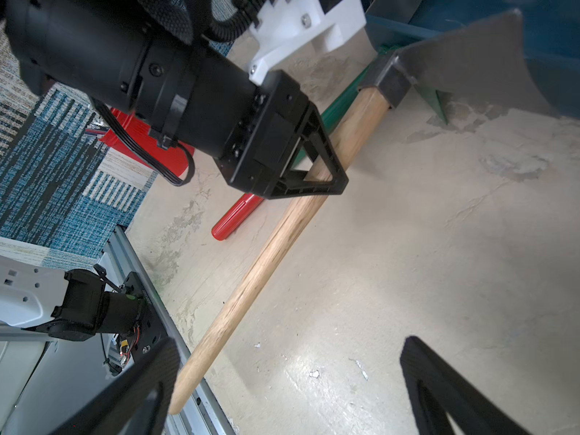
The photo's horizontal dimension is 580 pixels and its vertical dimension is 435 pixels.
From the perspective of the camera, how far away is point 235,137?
0.153 metres

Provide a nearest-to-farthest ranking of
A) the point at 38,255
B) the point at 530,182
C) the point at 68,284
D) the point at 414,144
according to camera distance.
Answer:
the point at 530,182
the point at 414,144
the point at 68,284
the point at 38,255

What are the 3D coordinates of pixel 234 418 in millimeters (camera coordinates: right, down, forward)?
(-65, 219, 286)

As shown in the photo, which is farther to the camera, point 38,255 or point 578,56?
point 38,255

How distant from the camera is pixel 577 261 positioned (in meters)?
0.179

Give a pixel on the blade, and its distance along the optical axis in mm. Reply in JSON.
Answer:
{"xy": [472, 63], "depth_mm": 162}

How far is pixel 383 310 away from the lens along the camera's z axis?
23.9 centimetres

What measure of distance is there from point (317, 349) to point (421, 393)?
18.7 centimetres

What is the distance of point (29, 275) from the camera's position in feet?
1.033

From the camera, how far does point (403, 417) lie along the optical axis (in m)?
0.203

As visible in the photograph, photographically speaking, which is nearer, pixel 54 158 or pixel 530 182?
pixel 530 182

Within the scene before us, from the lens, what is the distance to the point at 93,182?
616mm

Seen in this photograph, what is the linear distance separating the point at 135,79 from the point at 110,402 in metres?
0.123

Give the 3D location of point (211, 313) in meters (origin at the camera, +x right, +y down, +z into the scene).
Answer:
(-0.117, 0.133, 0.364)

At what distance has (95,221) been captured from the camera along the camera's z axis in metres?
0.648

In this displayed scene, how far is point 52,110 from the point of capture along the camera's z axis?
1.721 feet

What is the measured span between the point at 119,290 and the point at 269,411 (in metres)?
0.403

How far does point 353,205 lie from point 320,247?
0.205 feet
